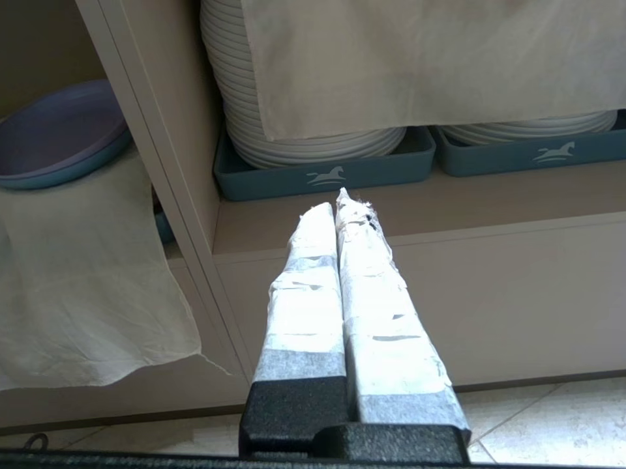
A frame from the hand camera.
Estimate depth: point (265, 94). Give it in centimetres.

42.5

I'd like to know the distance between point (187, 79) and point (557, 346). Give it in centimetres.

61.2

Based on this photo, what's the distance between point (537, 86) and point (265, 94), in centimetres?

27.6

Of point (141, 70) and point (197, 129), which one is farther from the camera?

point (197, 129)

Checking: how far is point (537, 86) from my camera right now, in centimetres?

43.0

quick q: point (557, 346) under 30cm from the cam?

no

